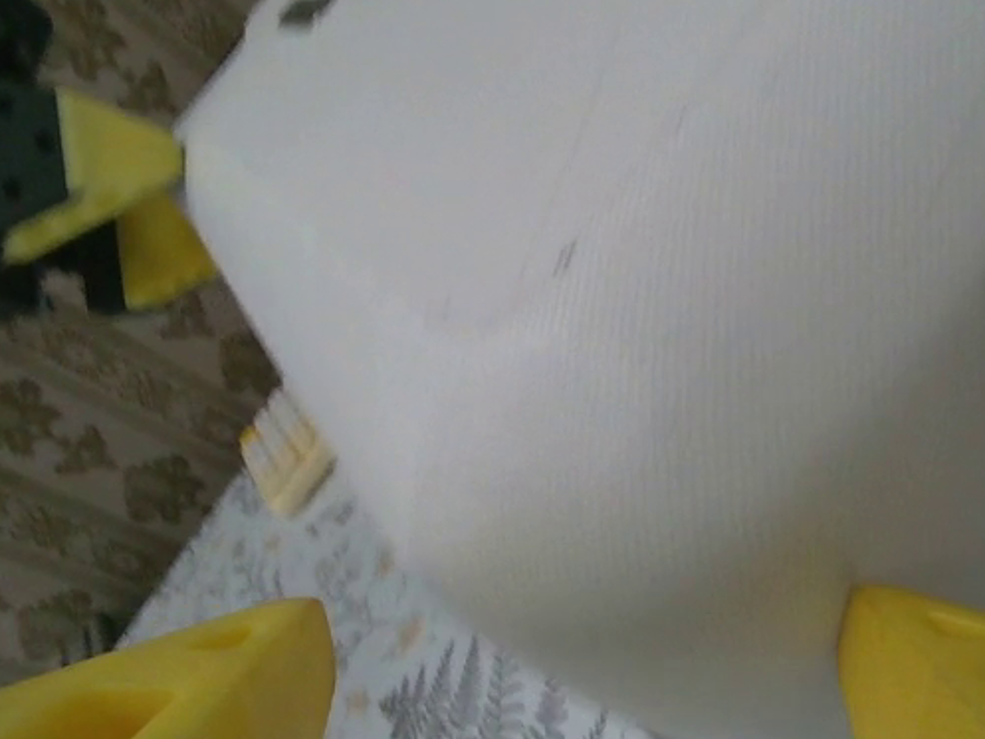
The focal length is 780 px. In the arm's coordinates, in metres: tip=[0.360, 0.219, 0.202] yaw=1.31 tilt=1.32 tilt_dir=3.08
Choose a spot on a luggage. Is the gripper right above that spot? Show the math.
Luggage: pixel (767, 258)
Where the gripper would land: (584, 633)
Error right in the picture ≈ 0.040 m
Error up in the picture ≈ 0.023 m
Picture right, in the arm's axes = (cos(yaw), sin(yaw)) = (cos(1.31), sin(1.31)) = (0.258, 0.966)
Picture up, in the arm's axes = (-sin(yaw), cos(yaw)) = (-0.966, 0.258)
Move = error right × picture right + error up × picture up = 0.040 × (0.258, 0.966) + 0.023 × (-0.966, 0.258) = (-0.012, 0.045) m
Goal = tip + move = (0.360, 0.219) + (-0.012, 0.045) = (0.348, 0.264) m
Distance to move = √((-0.012)² + 0.045²) = 0.047 m
Lined up (within 0.02 m)? 0.047 ≥ 0.02, so no
